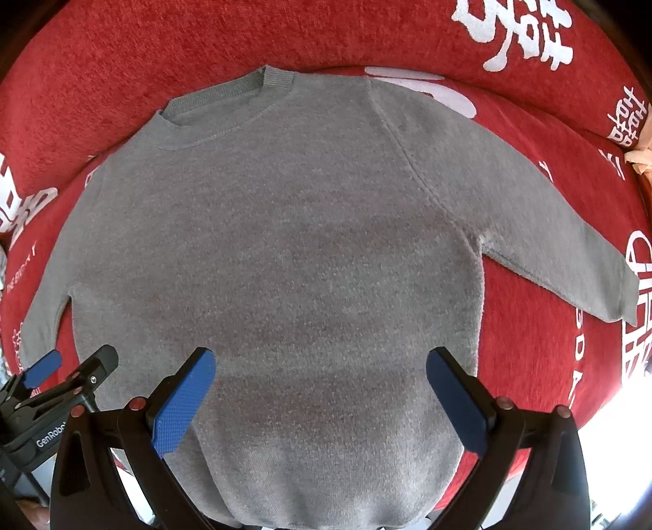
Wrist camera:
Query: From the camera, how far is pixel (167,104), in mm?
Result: Approximately 222 mm.
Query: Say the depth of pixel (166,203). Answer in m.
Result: 0.192 m or so.
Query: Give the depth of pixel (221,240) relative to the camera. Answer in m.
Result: It's 0.179 m away.
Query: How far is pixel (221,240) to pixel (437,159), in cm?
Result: About 18.7 cm, straight-line.
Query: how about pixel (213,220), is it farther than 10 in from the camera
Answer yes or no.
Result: no
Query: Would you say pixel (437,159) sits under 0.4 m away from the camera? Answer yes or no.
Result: yes
